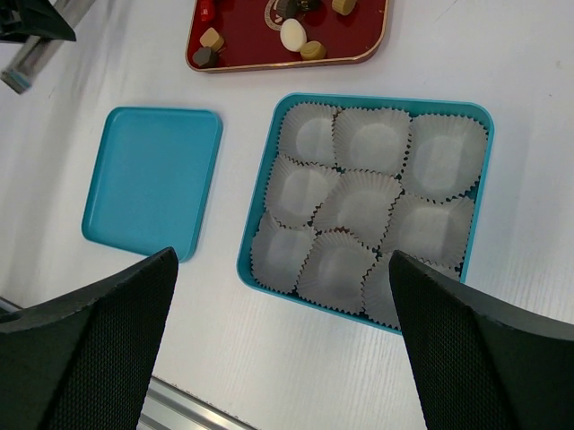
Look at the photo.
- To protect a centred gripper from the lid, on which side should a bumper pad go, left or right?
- Left
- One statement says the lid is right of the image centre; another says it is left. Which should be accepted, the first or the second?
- The second
